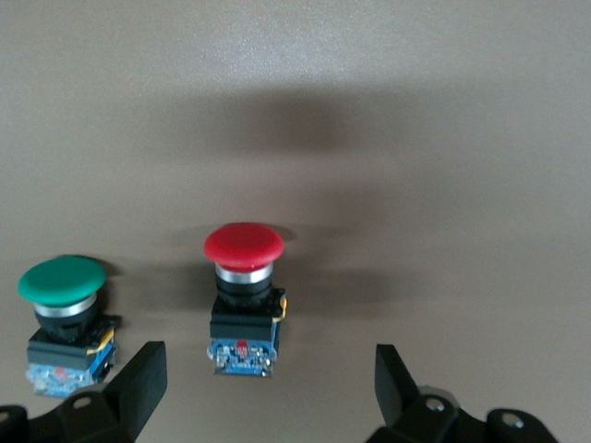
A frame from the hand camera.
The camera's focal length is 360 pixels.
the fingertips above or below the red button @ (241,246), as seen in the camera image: Below.
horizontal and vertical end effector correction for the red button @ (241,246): Left by 2 centimeters, up by 5 centimeters.
